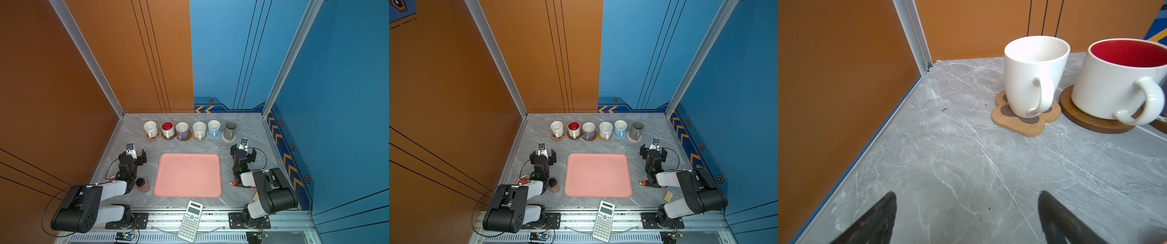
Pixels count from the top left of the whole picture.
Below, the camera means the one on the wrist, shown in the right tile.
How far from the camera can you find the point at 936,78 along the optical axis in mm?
410

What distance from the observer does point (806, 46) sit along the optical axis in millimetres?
206

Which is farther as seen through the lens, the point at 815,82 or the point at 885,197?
the point at 815,82

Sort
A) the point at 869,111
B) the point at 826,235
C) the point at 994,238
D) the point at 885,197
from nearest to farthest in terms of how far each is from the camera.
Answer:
1. the point at 885,197
2. the point at 994,238
3. the point at 826,235
4. the point at 869,111

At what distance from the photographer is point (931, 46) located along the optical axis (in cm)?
48.9

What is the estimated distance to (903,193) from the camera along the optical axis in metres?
0.204

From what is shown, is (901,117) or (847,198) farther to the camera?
(901,117)

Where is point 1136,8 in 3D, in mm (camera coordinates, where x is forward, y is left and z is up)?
(343, -378, 244)

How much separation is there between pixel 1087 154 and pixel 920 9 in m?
0.517

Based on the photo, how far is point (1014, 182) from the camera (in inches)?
7.73

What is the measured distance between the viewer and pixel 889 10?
14.43 inches

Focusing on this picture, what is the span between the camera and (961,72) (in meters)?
0.411

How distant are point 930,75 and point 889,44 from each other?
123mm

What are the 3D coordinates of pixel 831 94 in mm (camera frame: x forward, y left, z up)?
(235, 235, 42)

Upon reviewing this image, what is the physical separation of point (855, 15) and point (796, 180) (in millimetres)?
284

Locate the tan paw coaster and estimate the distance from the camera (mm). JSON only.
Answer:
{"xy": [1024, 124], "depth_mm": 249}

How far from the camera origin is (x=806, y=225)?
7.72 inches

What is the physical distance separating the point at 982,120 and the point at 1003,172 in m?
0.100
